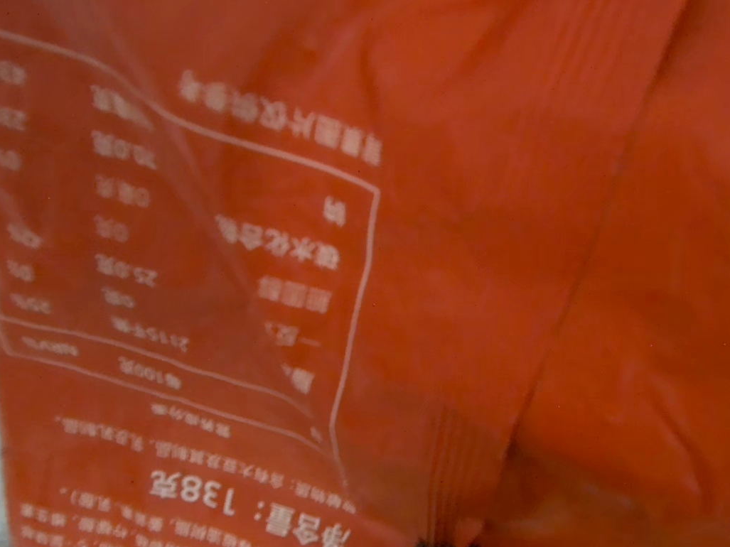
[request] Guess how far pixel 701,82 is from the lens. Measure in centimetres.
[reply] 5.0
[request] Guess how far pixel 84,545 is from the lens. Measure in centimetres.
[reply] 11.1
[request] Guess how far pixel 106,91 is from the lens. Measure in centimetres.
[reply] 7.8
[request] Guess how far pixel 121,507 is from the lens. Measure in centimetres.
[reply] 10.6
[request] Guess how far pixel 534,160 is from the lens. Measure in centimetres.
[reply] 5.9
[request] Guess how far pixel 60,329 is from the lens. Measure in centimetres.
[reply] 9.7
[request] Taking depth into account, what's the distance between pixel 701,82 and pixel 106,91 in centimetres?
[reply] 7.9
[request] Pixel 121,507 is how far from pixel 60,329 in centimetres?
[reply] 3.6
